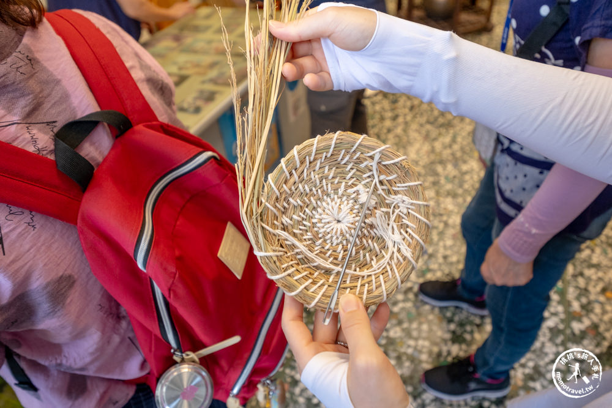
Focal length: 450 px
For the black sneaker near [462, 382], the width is 107 millimeters.
